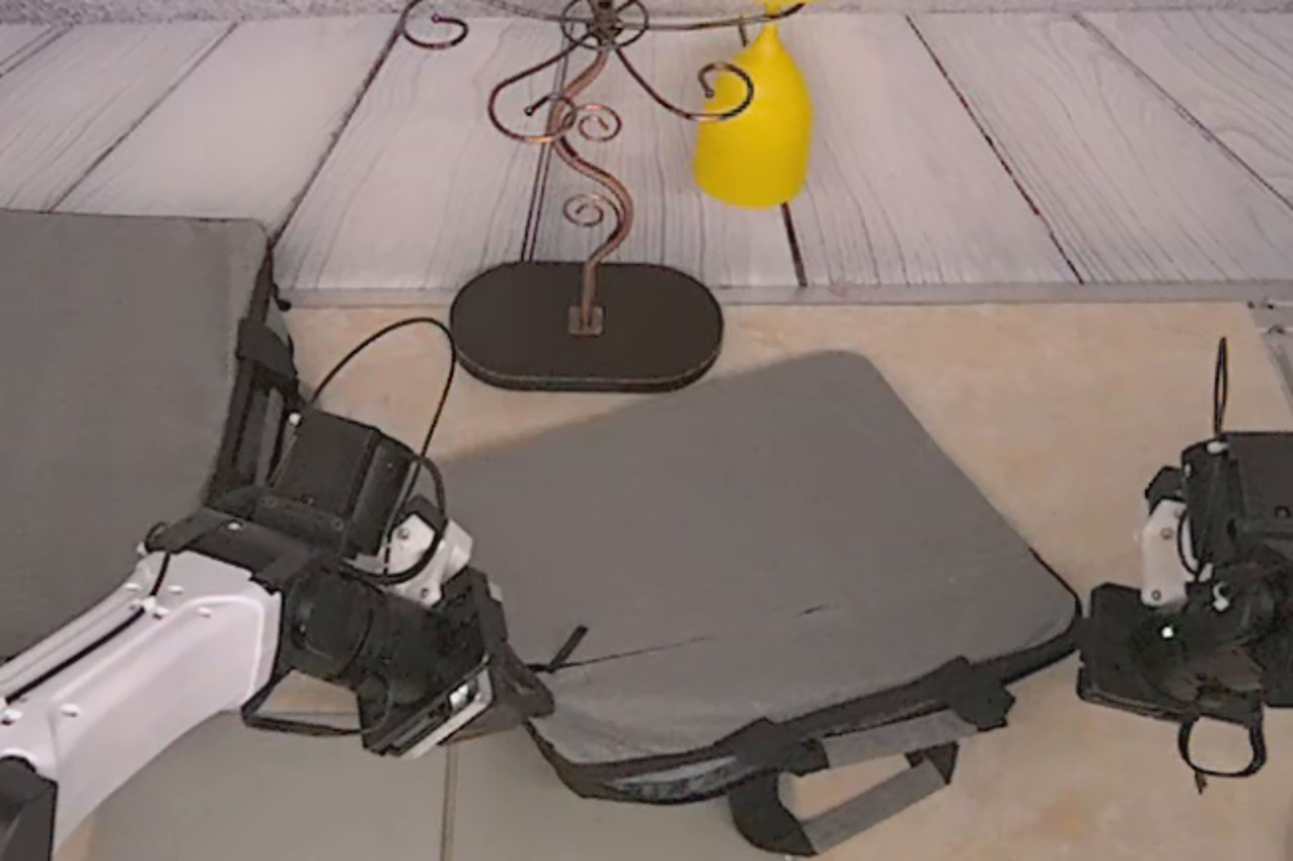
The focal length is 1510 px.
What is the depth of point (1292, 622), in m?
0.684
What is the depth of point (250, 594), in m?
0.642
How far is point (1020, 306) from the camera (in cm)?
123.5
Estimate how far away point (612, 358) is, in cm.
117.8
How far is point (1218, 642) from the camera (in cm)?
73.1
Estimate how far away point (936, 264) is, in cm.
126.1
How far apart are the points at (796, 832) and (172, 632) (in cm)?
46.6
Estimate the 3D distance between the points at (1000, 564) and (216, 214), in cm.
65.1
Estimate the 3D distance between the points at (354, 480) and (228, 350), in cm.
39.8
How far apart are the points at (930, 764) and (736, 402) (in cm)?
31.6
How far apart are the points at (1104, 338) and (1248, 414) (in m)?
0.123
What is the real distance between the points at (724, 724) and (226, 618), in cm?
37.4
